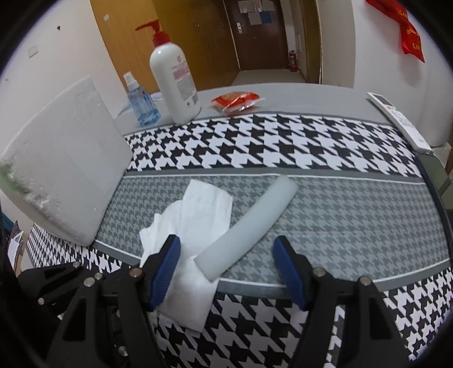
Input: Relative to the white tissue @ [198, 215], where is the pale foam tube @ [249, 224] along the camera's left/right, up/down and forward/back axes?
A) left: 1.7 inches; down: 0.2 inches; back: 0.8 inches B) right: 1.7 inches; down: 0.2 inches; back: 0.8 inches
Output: B
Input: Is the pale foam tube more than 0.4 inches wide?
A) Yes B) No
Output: A
